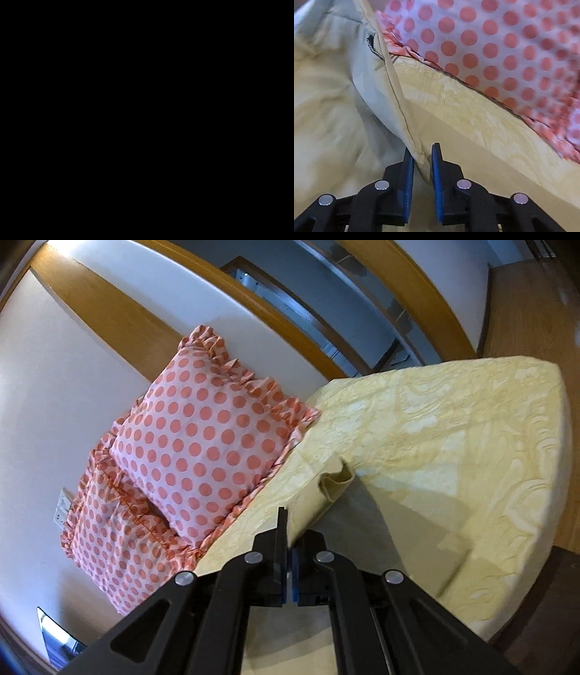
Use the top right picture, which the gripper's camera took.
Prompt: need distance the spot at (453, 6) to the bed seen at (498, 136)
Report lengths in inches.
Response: 9.1 in

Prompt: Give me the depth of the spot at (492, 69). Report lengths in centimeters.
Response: 31.6 cm

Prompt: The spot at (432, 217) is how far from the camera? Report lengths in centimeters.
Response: 16.0 cm

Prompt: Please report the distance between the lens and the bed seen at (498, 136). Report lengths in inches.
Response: 11.6 in

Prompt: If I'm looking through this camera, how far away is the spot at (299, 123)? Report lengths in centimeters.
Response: 15.0 cm

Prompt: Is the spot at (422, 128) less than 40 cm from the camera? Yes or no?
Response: Yes

